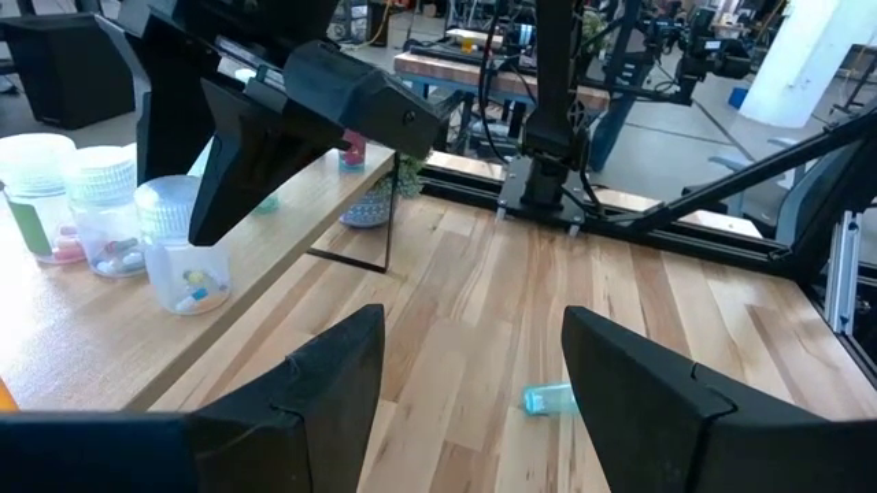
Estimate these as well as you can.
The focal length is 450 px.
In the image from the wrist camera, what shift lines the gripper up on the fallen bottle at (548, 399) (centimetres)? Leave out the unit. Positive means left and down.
(-7.8, +18.7)
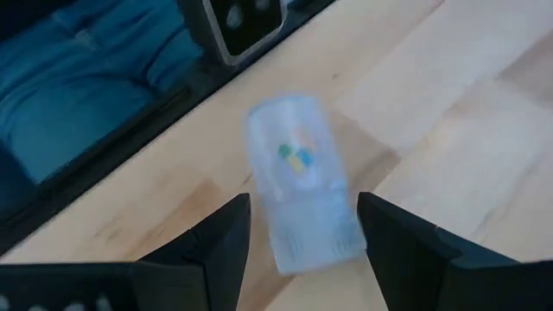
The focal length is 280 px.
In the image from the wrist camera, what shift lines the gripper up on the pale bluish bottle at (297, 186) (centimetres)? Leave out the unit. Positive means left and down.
(+0.5, -1.0)
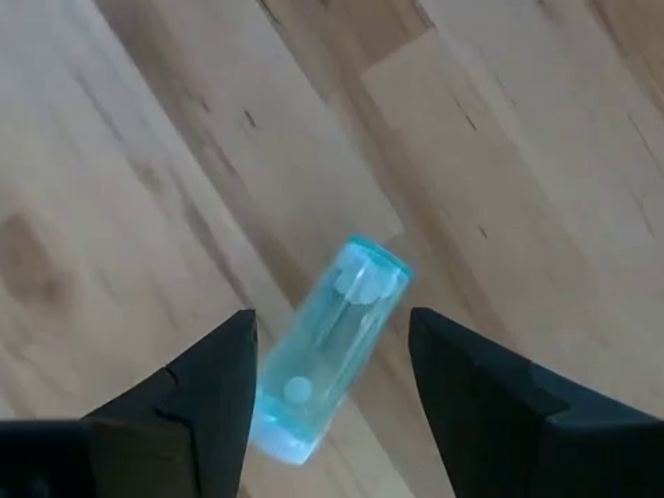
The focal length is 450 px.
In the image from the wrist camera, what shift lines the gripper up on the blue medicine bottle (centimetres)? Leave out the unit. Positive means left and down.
(+0.2, +1.7)
